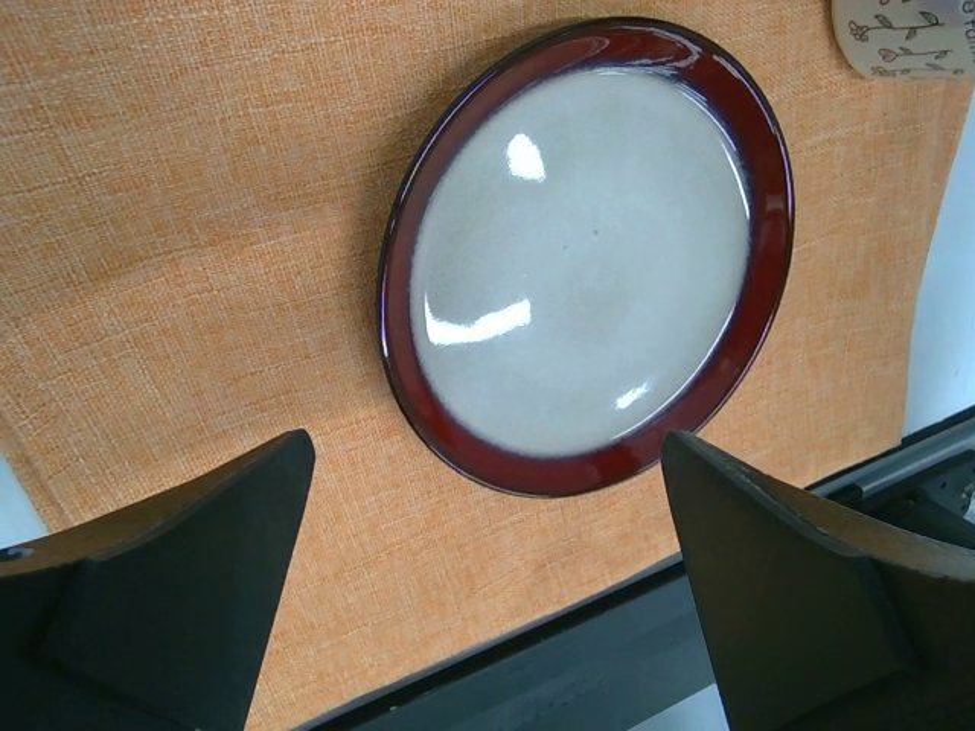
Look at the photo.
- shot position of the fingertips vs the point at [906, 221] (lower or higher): lower
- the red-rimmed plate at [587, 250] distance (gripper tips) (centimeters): 13.2
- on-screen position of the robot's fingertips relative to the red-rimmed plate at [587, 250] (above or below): below
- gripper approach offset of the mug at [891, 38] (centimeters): 18.7
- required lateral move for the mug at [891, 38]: right
